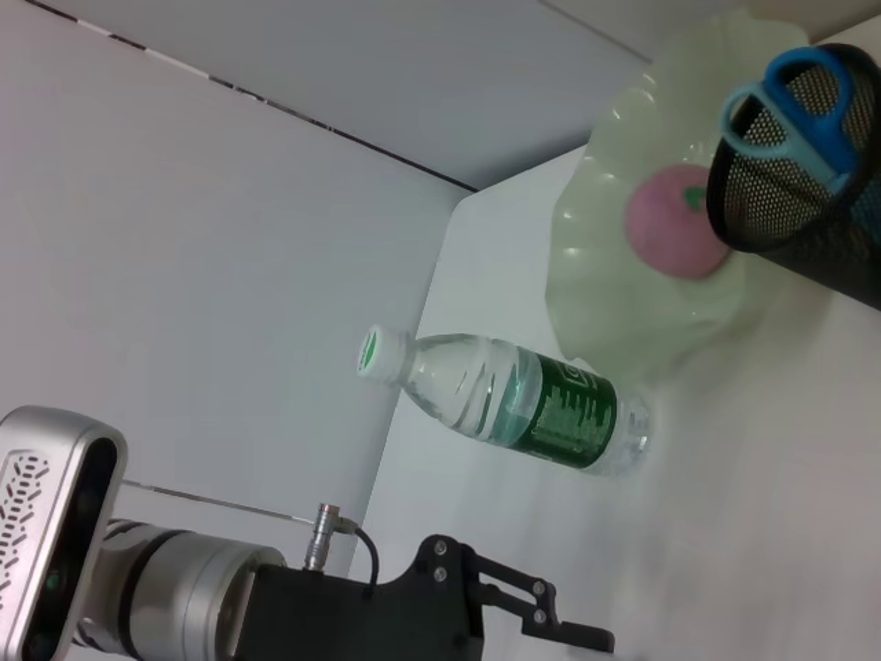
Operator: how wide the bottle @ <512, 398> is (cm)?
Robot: 5.6 centimeters, roughly.
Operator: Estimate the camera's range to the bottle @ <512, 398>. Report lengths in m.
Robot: Around 0.460 meters.
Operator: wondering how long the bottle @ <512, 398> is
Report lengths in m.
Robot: 0.178 meters end to end.
